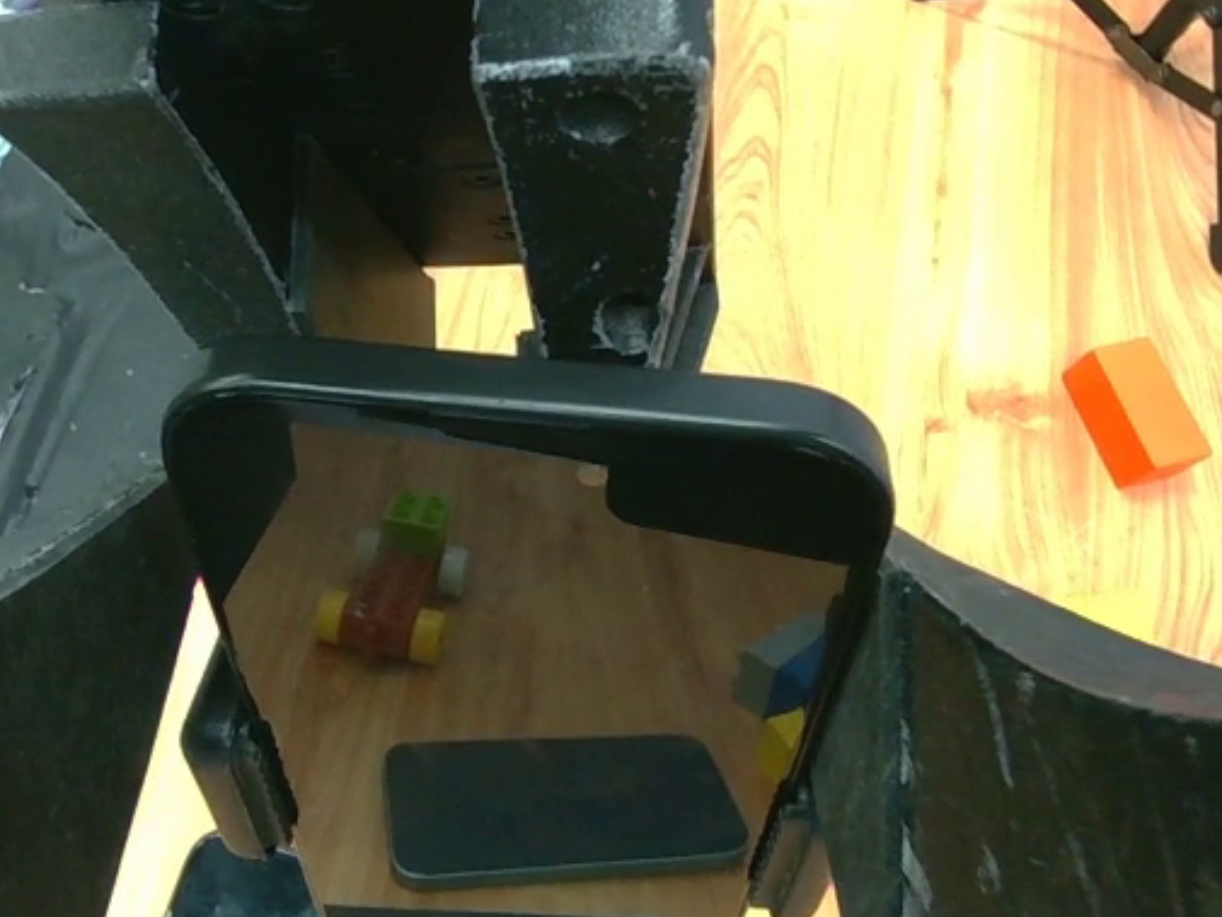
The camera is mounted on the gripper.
> How long is the orange-red block, as best you can tell, in cm?
roughly 5.3 cm
> How far off is the phone at column 514, row 540 from whoever took this picture, in cm?
roughly 11.1 cm
> What's the distance to the orange-red block from the camera position, in cm?
roughly 38.1 cm
